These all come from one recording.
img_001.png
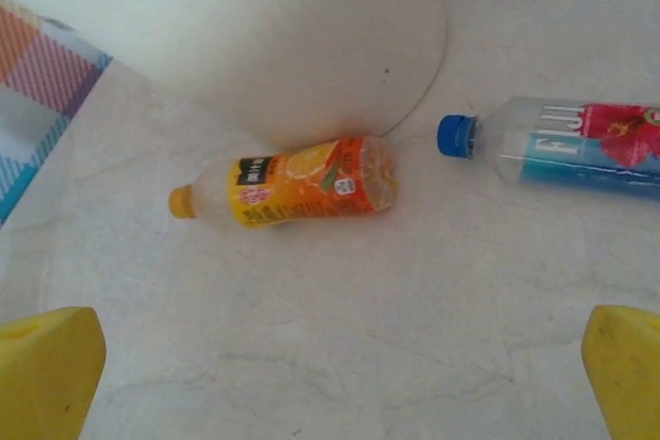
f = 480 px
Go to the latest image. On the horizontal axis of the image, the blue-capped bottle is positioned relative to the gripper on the right.
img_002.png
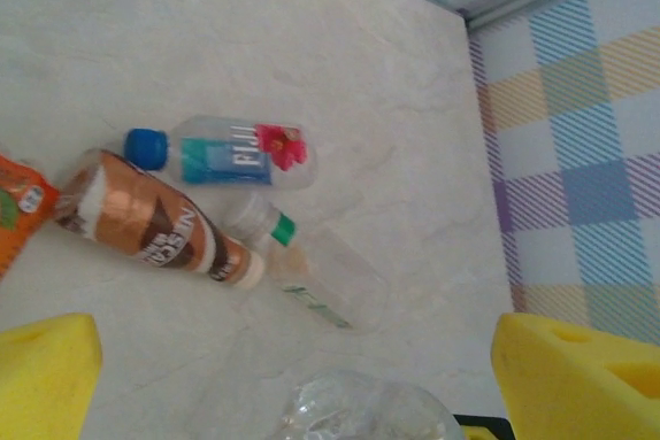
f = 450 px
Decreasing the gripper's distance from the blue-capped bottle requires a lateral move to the left.
